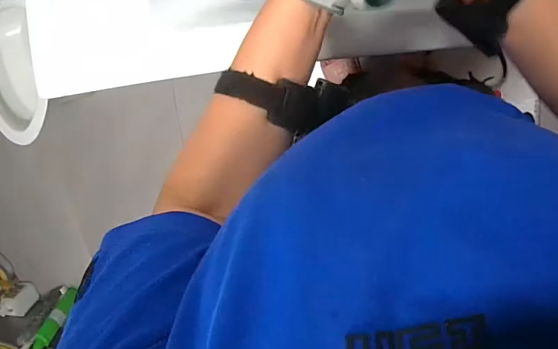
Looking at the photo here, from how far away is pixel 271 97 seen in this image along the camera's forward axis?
0.331 metres

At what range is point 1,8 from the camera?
1.096 metres

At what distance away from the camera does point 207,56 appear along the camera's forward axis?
0.510 m

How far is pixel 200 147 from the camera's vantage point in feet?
1.066

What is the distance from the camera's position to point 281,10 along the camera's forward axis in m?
0.321

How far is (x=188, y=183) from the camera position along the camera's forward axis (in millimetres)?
322

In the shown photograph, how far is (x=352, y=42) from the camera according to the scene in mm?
443

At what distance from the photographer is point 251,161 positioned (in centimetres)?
32.0
